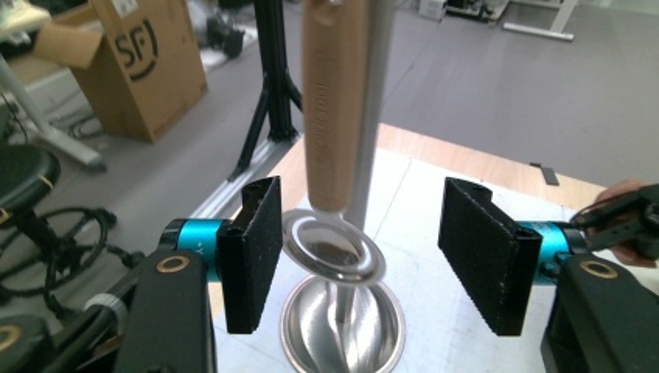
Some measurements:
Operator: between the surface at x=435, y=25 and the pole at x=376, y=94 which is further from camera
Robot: The surface at x=435, y=25
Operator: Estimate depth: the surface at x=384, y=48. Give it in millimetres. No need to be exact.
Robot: Approx. 155 millimeters
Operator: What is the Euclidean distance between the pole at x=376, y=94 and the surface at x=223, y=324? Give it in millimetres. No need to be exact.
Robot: Approx. 341 millimeters
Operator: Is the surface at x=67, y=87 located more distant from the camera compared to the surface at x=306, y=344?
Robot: Yes
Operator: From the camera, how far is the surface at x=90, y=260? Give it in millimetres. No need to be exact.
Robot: Approx. 996 millimeters
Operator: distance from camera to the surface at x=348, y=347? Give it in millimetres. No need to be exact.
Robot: Approx. 376 millimeters
